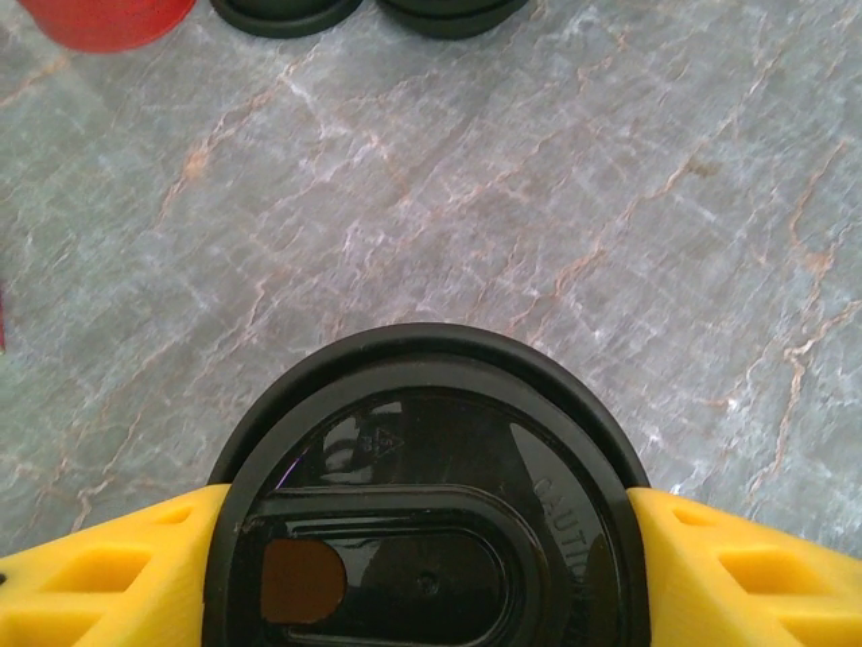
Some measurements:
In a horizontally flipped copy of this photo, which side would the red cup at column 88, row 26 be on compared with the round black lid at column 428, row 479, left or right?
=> Right.
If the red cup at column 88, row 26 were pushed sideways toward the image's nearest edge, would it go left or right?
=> Left.
